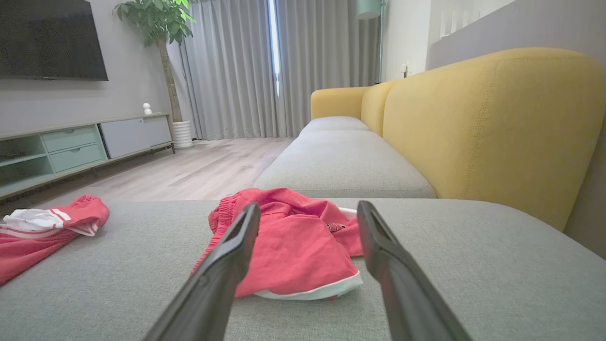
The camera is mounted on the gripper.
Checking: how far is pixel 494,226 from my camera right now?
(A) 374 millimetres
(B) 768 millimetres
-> A
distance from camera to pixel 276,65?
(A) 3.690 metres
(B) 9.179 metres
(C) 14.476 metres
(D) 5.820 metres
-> A
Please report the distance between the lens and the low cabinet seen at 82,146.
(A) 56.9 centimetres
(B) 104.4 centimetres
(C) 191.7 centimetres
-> C
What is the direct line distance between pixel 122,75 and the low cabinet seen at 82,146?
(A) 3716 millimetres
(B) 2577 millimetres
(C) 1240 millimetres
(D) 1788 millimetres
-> C
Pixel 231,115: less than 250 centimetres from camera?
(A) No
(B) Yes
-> A
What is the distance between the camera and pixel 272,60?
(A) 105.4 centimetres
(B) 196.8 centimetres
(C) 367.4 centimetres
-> C
